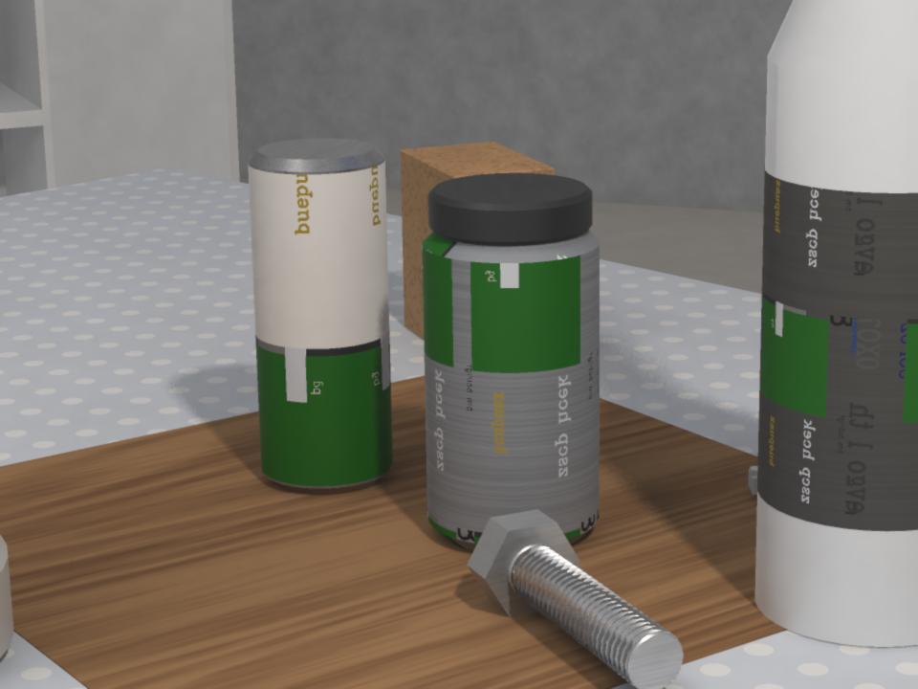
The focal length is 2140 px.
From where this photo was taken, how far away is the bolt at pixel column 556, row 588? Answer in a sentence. The z-distance from the camera to the bolt at pixel column 556, row 588 is 0.691 m.
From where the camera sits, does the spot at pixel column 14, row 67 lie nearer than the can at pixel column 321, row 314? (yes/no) No.
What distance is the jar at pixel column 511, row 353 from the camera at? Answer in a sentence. The picture puts the jar at pixel column 511, row 353 at a depth of 0.750 m.
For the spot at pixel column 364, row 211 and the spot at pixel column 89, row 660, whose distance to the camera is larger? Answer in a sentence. Out of the spot at pixel column 364, row 211 and the spot at pixel column 89, row 660, the one further from the camera is the spot at pixel column 364, row 211.
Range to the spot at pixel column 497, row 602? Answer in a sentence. From the lens, the spot at pixel column 497, row 602 is about 0.722 m away.
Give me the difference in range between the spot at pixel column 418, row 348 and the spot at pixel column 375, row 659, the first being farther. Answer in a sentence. The front-to-back separation from the spot at pixel column 375, row 659 back to the spot at pixel column 418, row 348 is 0.354 m.
